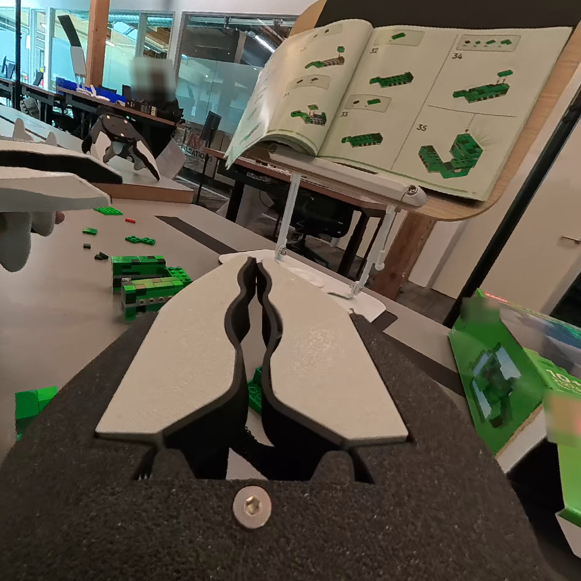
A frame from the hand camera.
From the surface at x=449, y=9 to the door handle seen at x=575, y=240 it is 3.5 m.
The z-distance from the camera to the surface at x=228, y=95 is 4.7 m.
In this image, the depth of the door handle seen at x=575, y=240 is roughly 3.1 m.
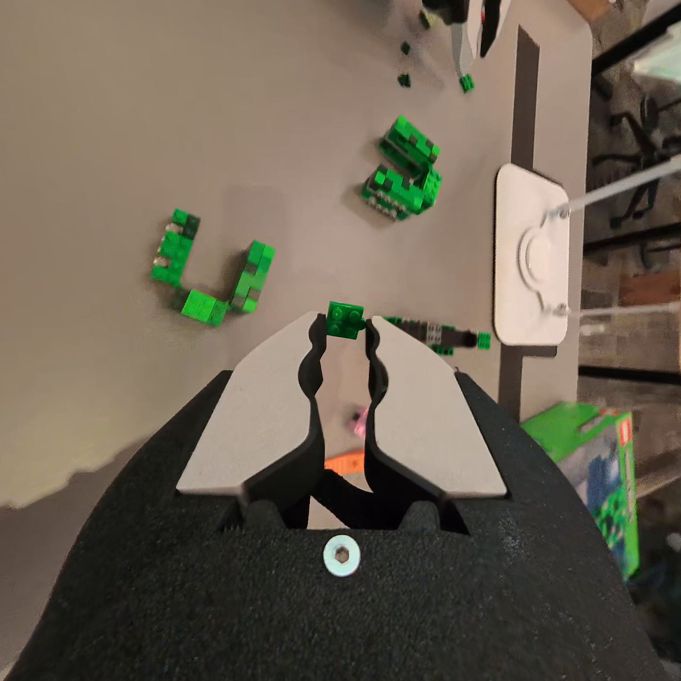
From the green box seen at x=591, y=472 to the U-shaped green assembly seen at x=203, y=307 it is 0.4 m.
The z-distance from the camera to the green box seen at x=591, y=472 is 0.3 m.
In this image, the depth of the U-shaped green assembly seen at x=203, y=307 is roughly 0.2 m.
